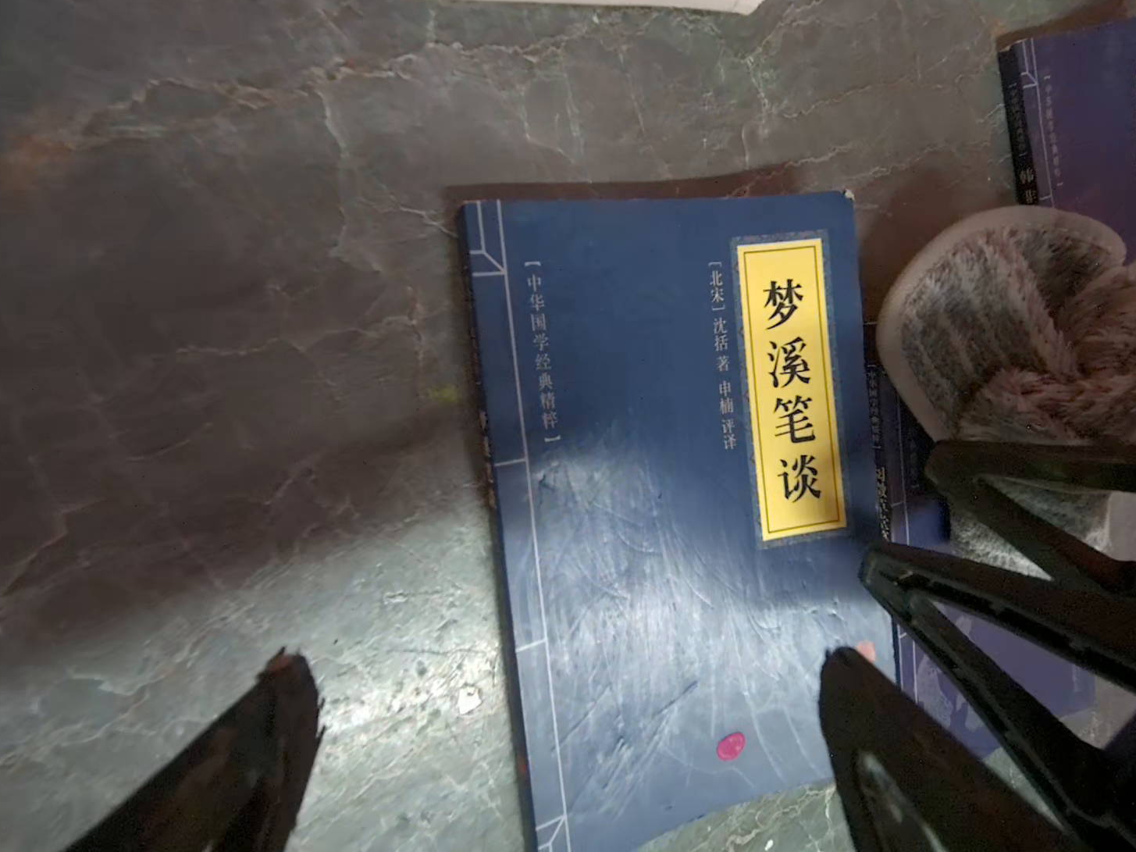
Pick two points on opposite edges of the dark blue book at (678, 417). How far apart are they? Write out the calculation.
True size ~ 19.0 cm
Edges: (655, 201), (721, 807)
Size in pixels = sqrt((721 - 655)**2 + (807 - 201)**2) = 610 px
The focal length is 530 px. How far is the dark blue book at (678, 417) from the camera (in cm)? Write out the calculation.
Depth = focal length * true size / size in pixels = 530 * 19.0 / 610 = 16.5 cm
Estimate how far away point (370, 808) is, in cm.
14.3
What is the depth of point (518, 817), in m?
0.160
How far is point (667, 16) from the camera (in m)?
0.178
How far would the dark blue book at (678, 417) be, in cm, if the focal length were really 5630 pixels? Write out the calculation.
Depth = focal length * true size / size in pixels = 5630 * 19.0 / 610 = 175.4 cm
